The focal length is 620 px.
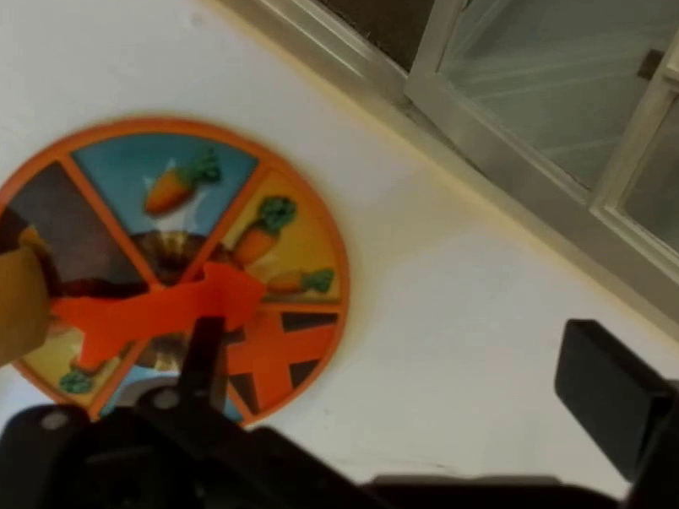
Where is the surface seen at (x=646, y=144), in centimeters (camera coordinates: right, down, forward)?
(26.3, -9.4, 57.0)

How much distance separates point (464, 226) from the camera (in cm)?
16.8

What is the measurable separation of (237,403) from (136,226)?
2.52 inches

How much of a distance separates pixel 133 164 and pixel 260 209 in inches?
1.28

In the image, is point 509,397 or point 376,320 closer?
point 376,320

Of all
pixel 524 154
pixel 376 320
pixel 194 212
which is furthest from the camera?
pixel 524 154

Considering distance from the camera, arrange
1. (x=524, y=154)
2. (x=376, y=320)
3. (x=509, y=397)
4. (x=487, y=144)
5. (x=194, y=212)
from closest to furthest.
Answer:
(x=194, y=212)
(x=376, y=320)
(x=509, y=397)
(x=524, y=154)
(x=487, y=144)

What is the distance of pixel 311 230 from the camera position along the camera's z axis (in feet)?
0.524

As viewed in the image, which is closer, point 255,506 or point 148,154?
point 255,506

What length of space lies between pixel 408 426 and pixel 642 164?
46.6 cm

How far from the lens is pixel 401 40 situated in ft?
3.693

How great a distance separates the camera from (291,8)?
1015mm

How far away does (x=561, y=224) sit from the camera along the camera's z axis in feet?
2.057

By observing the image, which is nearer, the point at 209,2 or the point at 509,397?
the point at 209,2

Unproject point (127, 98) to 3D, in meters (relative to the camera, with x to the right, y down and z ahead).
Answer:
(-0.048, -0.035, 0.136)

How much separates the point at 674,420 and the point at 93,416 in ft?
0.478

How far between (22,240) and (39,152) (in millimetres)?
24

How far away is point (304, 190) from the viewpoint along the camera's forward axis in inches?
6.05

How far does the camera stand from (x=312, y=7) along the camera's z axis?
3.448ft

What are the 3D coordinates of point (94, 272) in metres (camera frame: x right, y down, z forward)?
(-0.063, 0.005, 0.155)

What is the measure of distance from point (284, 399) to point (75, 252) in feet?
0.245

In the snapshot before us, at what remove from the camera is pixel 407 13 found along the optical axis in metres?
1.109

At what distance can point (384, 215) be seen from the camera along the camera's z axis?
16.2 centimetres
